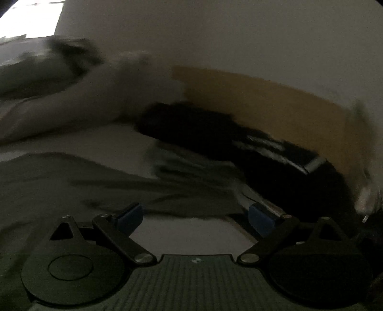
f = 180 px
The bed @ (x=79, y=144) has a depth from the camera of six hundred four millimetres.
Comparing pixel (x=95, y=204) and pixel (x=199, y=192), the smaller distance from the camera belongs to pixel (x=95, y=204).
The real-world distance between pixel (x=327, y=166) and the bed @ (x=79, y=144) is approximately nine hundred thirty-two millimetres.
The range from the camera to pixel (x=260, y=50) is eight hundred thirty-seven millimetres.
In this photo, of pixel (x=327, y=166) and pixel (x=114, y=54), the more distant one is pixel (x=114, y=54).
In camera coordinates, pixel (x=200, y=229) has a depth of three hundred eighty millimetres.
The estimated depth of pixel (x=177, y=97) from the camera is one thousand thirteen millimetres.
